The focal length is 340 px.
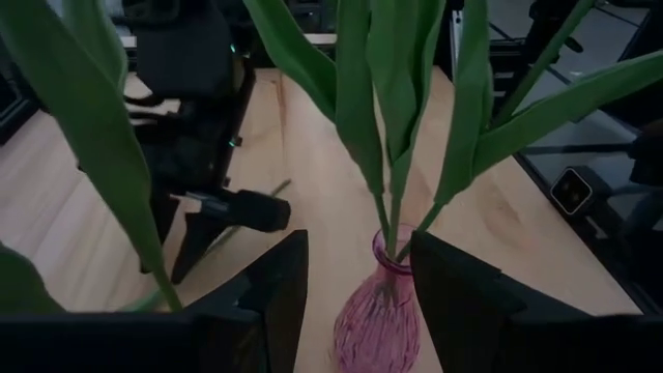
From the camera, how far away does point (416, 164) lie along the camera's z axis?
47.5 cm

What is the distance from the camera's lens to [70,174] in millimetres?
429

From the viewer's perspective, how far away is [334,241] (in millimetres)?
372

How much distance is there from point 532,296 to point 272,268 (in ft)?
0.178

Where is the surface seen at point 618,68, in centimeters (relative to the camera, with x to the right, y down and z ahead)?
(10.6, -4.5, 12.3)

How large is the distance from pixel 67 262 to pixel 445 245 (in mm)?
394

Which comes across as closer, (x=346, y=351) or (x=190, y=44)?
(x=190, y=44)

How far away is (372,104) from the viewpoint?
0.133m

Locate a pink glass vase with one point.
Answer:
(380, 321)

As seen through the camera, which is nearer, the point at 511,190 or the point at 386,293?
the point at 386,293

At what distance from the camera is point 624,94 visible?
12.6cm

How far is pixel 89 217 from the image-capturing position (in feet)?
1.250

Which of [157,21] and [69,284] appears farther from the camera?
[69,284]

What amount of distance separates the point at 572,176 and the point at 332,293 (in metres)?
0.308

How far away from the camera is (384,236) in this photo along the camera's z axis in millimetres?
188

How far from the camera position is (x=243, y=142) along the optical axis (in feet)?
1.622

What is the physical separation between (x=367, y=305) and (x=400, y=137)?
13.2 centimetres

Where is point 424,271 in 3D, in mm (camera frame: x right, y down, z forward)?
(25, 23, 93)
